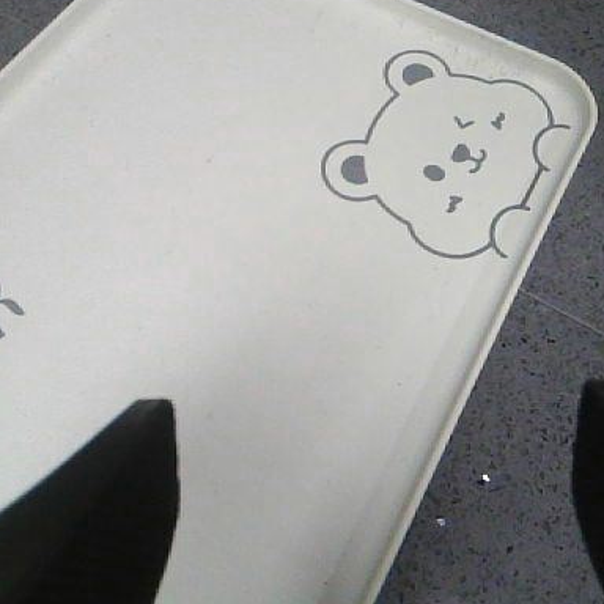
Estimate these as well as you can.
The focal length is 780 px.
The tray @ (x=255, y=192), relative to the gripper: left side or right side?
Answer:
Left
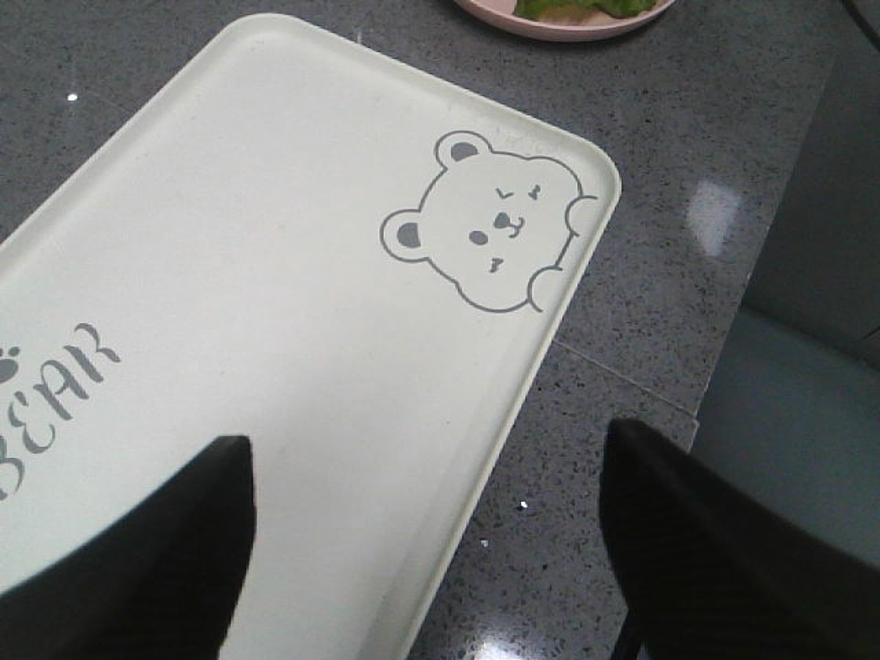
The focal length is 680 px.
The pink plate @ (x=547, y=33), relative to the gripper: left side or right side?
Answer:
Right
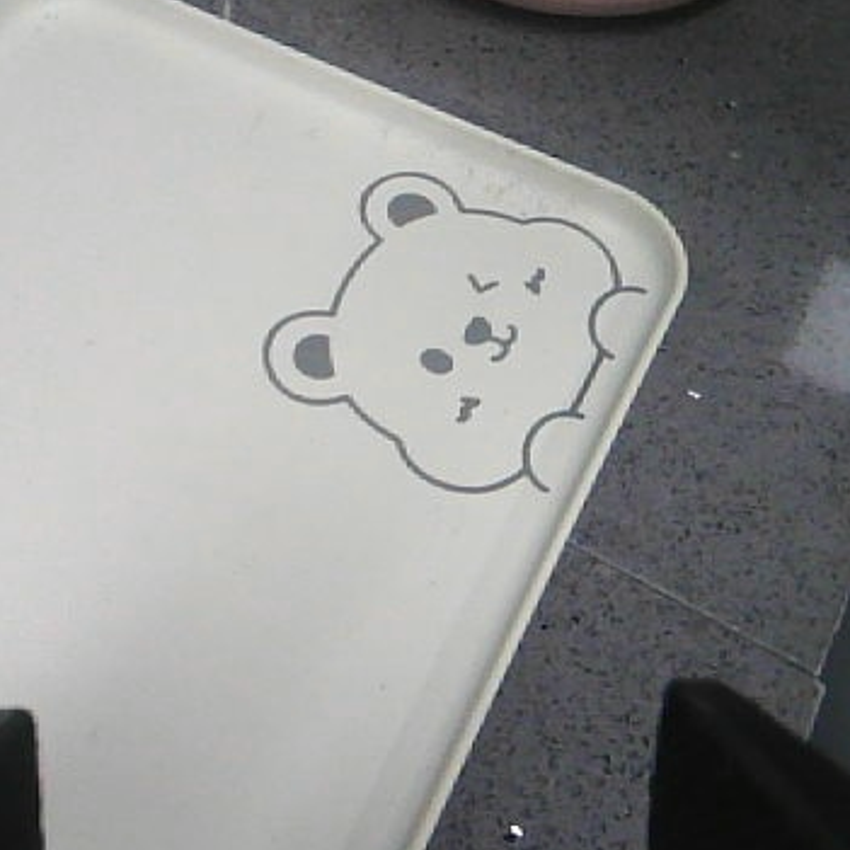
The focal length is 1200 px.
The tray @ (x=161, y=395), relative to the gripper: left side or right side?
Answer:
Left
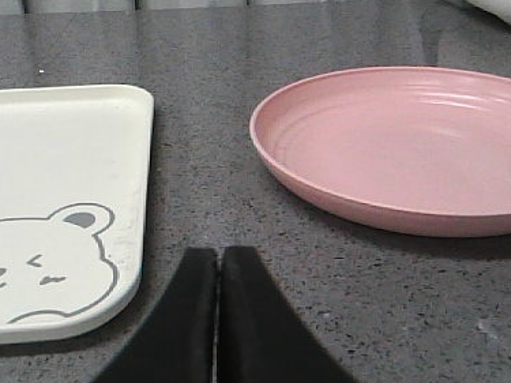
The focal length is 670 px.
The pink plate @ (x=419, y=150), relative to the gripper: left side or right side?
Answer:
Right
